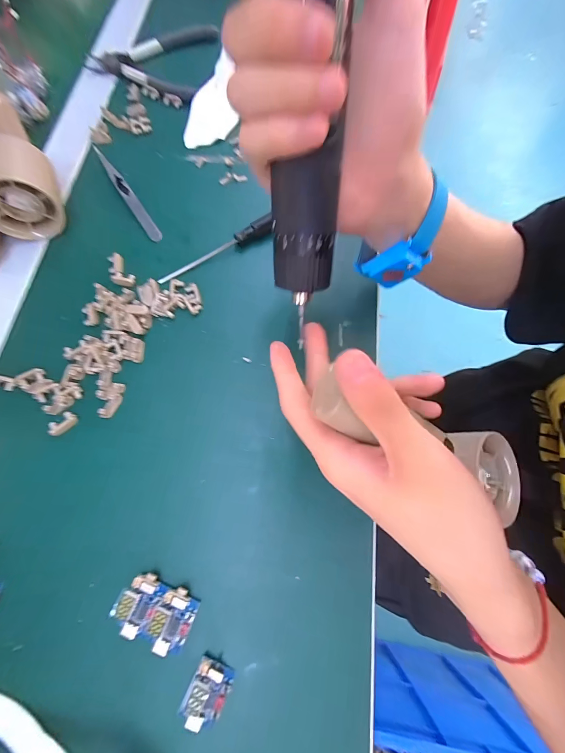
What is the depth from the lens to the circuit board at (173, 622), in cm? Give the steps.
Edge pixels: (187, 589), (155, 654)
True size across the line of sight ~ 4.3 cm
Size in the image = sqrt((187 - 155)**2 + (654 - 589)**2) = 72 px
Focal length ~ 310 px
Distance = focal length * true size / size in the image = 310 * 4.3 / 72 = 18.5 cm
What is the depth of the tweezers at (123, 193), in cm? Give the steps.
Edge pixels: (93, 144), (159, 242)
True size across the line of sight ~ 11.1 cm
Size in the image = sqrt((159 - 93)**2 + (242 - 144)**2) = 118 px
Distance = focal length * true size / size in the image = 310 * 11.1 / 118 = 29.2 cm
